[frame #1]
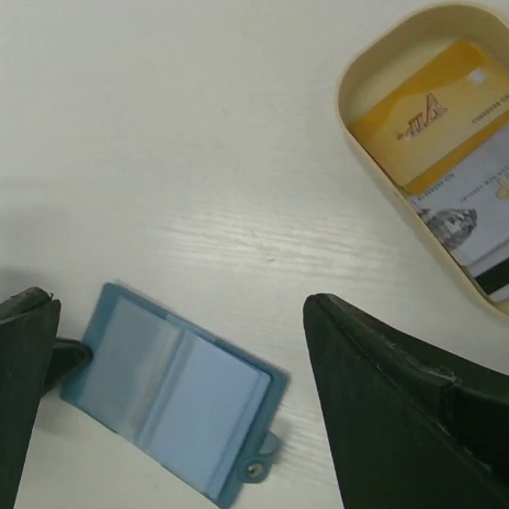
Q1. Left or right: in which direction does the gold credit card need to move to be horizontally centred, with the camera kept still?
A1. left

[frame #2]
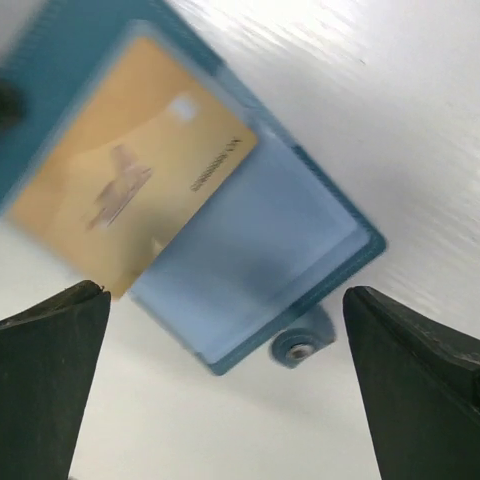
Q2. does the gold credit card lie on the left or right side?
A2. left

